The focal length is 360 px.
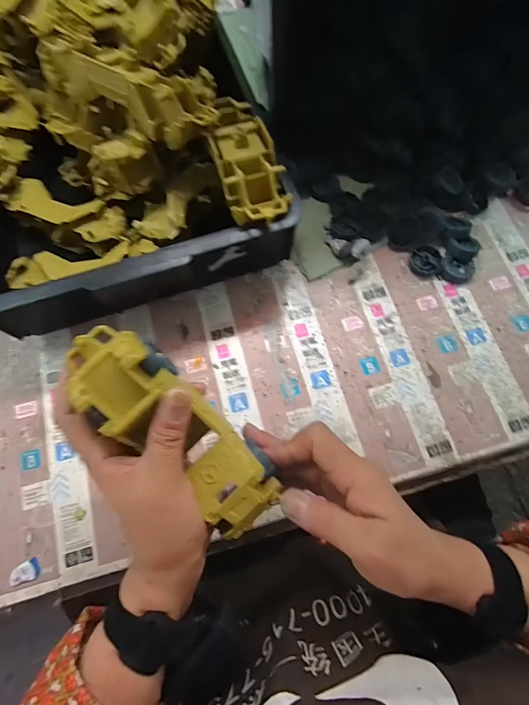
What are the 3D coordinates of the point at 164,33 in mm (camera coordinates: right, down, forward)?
(-95, -303, 341)

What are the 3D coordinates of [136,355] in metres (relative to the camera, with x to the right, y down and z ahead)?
(-0.078, 0.002, 0.221)

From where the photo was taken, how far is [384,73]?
445mm

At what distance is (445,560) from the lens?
235 millimetres

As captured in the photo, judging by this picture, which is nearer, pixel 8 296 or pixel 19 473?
pixel 8 296

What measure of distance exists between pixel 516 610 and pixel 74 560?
0.376m

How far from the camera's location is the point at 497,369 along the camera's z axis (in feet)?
1.327

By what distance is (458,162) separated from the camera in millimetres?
446

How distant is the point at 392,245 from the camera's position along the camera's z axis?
1.491ft

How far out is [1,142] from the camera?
0.393m

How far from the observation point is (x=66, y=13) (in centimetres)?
35.8

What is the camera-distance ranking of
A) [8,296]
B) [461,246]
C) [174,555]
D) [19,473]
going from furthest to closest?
1. [461,246]
2. [19,473]
3. [8,296]
4. [174,555]

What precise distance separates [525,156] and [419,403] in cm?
35.3

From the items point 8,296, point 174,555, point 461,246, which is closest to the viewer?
point 174,555

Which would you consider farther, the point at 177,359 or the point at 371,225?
the point at 371,225

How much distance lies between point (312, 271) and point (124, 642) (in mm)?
389

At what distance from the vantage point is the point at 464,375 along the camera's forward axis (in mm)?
405

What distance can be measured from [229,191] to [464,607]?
390mm

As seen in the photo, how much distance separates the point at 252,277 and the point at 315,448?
259mm

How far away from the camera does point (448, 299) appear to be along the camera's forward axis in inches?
17.07

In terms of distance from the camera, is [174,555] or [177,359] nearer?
[174,555]

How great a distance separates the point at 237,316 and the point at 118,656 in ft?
1.042

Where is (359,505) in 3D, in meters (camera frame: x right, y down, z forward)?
(0.063, 0.101, 0.237)
